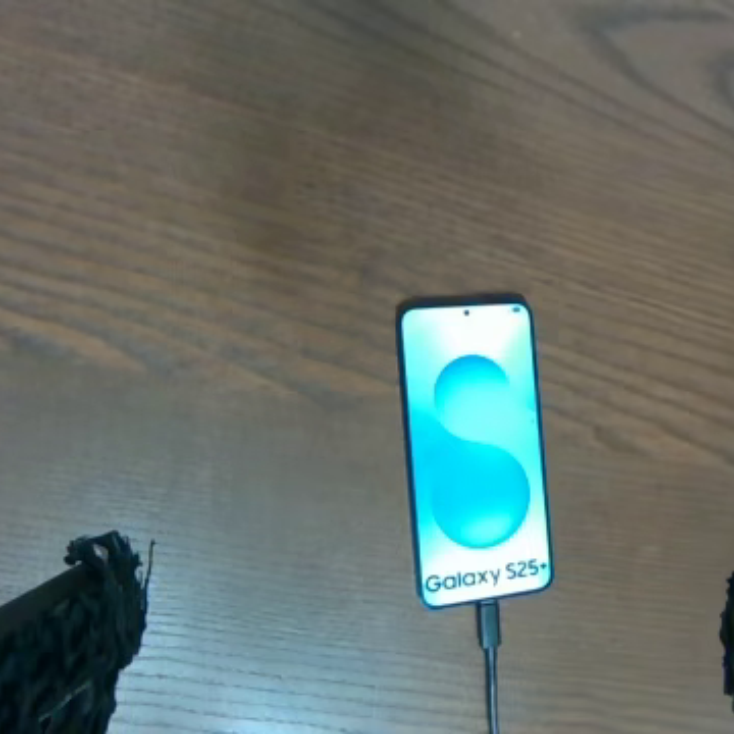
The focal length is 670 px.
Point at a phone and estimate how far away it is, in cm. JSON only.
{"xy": [465, 335], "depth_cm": 35.5}
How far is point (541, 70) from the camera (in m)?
0.385
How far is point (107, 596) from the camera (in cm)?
9.6
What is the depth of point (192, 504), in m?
0.320
